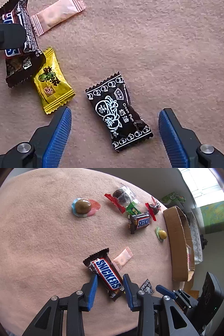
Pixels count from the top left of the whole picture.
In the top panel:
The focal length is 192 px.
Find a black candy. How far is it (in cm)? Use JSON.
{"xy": [118, 111], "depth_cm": 12.7}
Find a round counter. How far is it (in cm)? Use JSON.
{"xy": [195, 57], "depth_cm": 13.4}
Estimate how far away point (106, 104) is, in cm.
13.0
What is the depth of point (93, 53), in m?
0.149
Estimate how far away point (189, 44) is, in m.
0.137
